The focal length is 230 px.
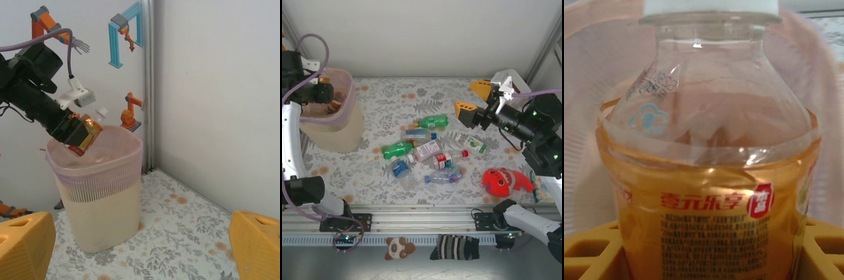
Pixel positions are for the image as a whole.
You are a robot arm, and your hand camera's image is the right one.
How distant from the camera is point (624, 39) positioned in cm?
20.7

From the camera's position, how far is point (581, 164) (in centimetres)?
24.8

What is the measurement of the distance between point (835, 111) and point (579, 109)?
0.763ft

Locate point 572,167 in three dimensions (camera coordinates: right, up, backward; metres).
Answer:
(-0.136, -0.028, -0.236)

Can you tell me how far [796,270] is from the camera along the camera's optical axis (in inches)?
2.62

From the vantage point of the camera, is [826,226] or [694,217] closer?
[694,217]

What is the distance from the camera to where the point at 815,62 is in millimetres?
163

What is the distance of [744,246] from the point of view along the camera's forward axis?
3.8 centimetres

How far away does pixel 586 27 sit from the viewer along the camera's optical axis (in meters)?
0.189

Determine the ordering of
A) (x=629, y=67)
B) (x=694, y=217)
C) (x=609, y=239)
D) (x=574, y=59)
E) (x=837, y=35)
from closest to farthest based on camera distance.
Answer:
(x=694, y=217), (x=609, y=239), (x=574, y=59), (x=629, y=67), (x=837, y=35)

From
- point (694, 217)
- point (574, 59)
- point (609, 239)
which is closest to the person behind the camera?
point (694, 217)

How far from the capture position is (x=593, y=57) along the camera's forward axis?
212mm

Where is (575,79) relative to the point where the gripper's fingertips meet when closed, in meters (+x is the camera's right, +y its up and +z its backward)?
(-0.124, 0.092, -0.123)

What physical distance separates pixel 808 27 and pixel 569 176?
0.822 feet

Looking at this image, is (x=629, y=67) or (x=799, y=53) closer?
(x=799, y=53)

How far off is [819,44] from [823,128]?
0.190 ft

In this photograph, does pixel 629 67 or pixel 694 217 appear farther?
pixel 629 67

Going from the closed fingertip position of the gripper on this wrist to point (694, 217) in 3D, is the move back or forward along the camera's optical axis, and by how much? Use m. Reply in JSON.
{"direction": "back", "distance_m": 0.056}

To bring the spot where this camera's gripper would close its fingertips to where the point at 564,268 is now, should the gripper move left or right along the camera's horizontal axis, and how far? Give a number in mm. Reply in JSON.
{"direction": "left", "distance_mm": 39}

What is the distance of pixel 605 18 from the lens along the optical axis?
0.186 metres

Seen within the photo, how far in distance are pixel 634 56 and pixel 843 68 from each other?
1.441 ft

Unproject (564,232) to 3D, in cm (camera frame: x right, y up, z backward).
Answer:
(-13.2, -8.7, -21.6)

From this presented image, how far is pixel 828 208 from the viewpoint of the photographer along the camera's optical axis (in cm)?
14.7

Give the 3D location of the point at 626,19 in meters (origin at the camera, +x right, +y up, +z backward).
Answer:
(-0.064, 0.100, -0.190)

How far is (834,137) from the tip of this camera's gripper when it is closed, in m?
0.110

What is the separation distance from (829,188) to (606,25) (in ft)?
0.692

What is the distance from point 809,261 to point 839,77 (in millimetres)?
133
